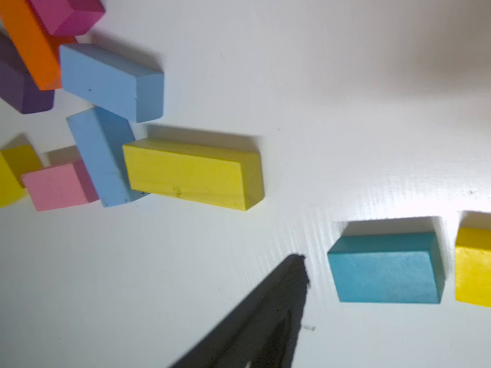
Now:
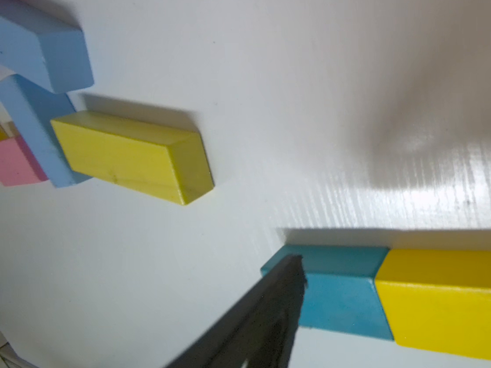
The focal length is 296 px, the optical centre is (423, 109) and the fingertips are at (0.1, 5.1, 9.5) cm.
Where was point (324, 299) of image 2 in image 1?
[375, 272]
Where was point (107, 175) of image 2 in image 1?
[170, 190]
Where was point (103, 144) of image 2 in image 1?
[174, 163]
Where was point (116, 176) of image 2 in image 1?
[181, 190]
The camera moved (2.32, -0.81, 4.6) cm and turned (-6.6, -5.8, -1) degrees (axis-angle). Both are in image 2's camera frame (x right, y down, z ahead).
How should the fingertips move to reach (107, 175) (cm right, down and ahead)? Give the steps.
In image 1: (170, 190)
Lens distortion: small
Corrected for the turn = (170, 190) rotated by (6.6, 5.8, 1) degrees = (222, 146)
Disparity in x = 222 - 107 = 115 px
Pixels from centre = 222 - 423 = -201 px
Depth = (focal length * move right - pixels from centre * move ahead) / disparity = (296 * 2.32 - (-201) * 4.6) / 115 = (686.72 - (-924.6)) / 115 = 1611.32 / 115 = 14.0 cm
Right of the camera = (x - centre x) * depth / focal length = (107 - 423) * 14.0 / 296 = -14.9 cm
Down from the camera = (y - centre y) * depth / focal length = (175 - 109) * 14.0 / 296 = 3.1 cm
From the fingertips = (right, down, depth) - fingertips = (-14.9, 3.1, 14.0) - (0.1, 5.1, 9.5) = (-15.0, -2.0, 4.5) cm
Would the fingertips close on that exact spot? no
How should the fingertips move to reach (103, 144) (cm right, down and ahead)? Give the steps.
In image 1: (174, 163)
Lens distortion: small
Corrected for the turn = (174, 163) rotated by (6.6, 5.8, 1) degrees = (223, 122)
Disparity in x = 223 - 103 = 120 px
Pixels from centre = 223 - 423 = -200 px
Depth = (focal length * move right - pixels from centre * move ahead) / disparity = (296 * 2.32 - (-200) * 4.6) / 120 = (686.72 - (-920)) / 120 = 1606.72 / 120 = 13.4 cm
Right of the camera = (x - centre x) * depth / focal length = (103 - 423) * 13.4 / 296 = -14.5 cm
Down from the camera = (y - centre y) * depth / focal length = (144 - 109) * 13.4 / 296 = 1.6 cm
From the fingertips = (right, down, depth) - fingertips = (-14.5, 1.6, 13.4) - (0.1, 5.1, 9.5) = (-14.6, -3.5, 3.9) cm
Would the fingertips close on that exact spot? no
